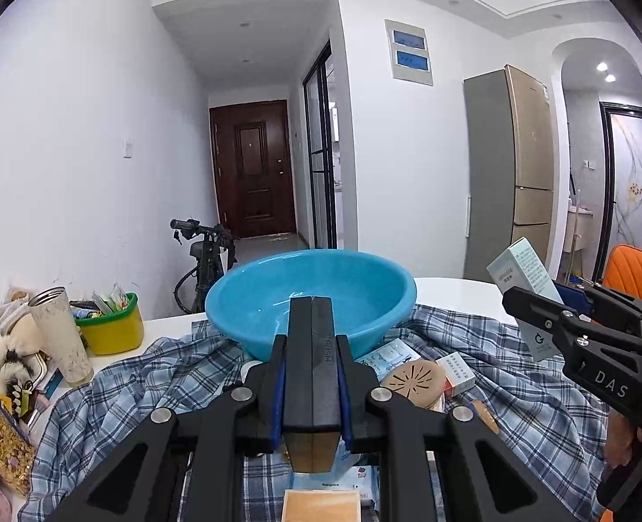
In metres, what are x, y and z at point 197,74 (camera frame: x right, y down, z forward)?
(-1.476, -2.321, 2.457)

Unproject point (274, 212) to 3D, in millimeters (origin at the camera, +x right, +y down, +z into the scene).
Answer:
(-732, -771, 4147)

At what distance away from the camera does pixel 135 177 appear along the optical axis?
112.0 cm

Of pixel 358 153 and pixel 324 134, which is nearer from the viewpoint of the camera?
pixel 358 153

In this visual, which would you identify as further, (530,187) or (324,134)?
(324,134)

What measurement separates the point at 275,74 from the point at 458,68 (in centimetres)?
252.1

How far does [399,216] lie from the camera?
5.661 ft

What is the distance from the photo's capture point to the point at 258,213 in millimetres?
4105

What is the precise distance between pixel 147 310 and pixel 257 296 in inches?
39.78

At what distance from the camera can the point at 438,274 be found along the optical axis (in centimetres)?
195.6

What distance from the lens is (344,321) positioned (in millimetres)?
491

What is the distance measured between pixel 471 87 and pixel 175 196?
238.9cm

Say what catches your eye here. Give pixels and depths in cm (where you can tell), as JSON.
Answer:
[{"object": "tall pale teal box", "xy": [525, 270], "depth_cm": 13.3}, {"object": "yellow tub", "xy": [112, 328], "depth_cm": 37.1}, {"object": "orange chair", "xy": [637, 270]}, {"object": "round wooden coaster", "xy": [418, 378], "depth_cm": 27.3}, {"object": "plaid cloth", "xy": [136, 385], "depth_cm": 29.3}, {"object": "snack jar", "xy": [0, 442]}]

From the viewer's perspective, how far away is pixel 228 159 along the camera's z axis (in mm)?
3718

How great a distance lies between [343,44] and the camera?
1307 millimetres

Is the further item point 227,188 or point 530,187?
point 227,188

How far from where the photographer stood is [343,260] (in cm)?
56.6

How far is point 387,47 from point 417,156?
80.4 cm
